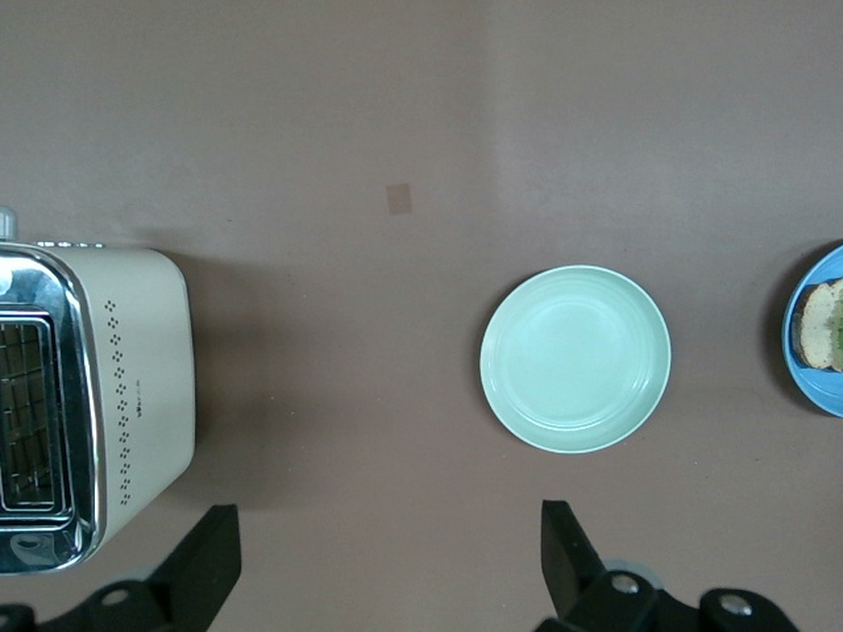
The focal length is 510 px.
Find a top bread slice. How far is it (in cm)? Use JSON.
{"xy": [818, 315], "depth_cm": 52.8}
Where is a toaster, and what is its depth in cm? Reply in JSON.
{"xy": [98, 408], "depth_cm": 37.3}
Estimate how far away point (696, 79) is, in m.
0.51
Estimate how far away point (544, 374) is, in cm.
54.2
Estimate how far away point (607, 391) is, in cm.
54.5
